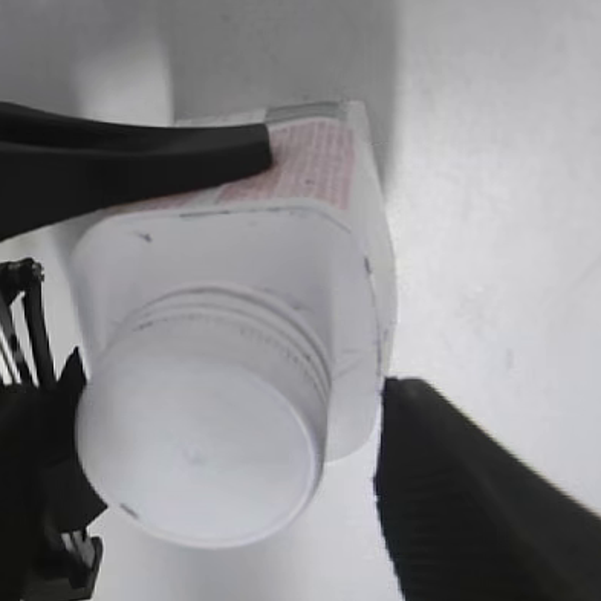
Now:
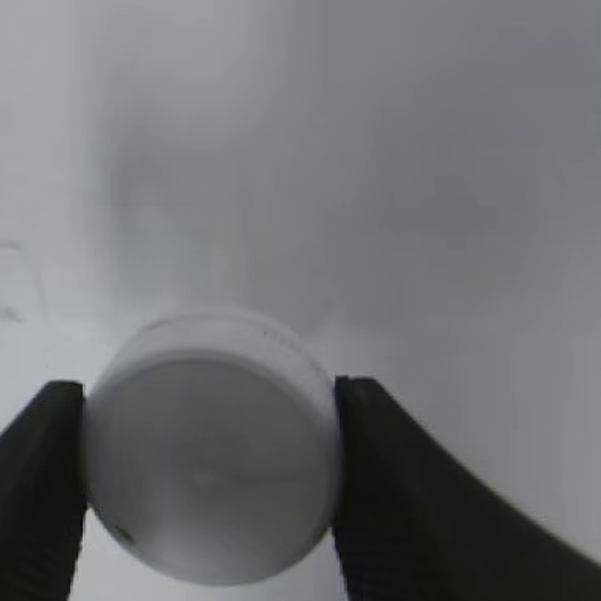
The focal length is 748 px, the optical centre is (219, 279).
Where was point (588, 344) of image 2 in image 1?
out of view
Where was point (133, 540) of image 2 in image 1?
moved
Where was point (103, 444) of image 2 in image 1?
moved
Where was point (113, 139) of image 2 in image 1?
out of view
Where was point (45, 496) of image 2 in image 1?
on the gripper
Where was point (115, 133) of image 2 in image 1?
out of view
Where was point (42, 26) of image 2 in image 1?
out of view
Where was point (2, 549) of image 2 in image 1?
on the gripper
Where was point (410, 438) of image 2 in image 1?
on the gripper
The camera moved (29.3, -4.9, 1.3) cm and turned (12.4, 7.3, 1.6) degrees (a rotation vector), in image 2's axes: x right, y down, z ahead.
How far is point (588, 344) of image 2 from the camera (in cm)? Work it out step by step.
Match in image 1: out of view, so can't triangulate
Depth ≈ 13.5 cm
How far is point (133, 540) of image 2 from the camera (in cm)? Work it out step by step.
Match in image 1: it moved, so can't triangulate
Depth ≈ 11.2 cm
